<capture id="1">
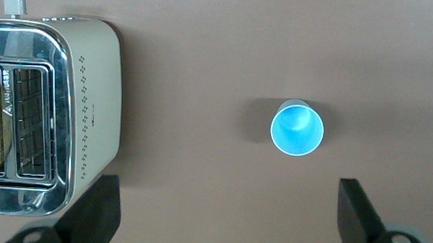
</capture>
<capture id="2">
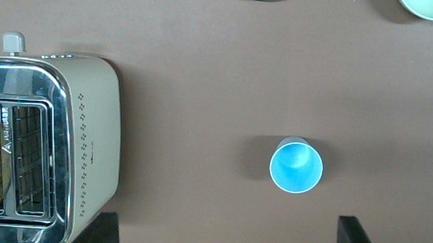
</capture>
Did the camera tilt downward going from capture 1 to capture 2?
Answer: No
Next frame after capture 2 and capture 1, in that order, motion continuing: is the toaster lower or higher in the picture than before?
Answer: Higher
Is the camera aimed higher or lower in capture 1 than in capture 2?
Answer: Lower
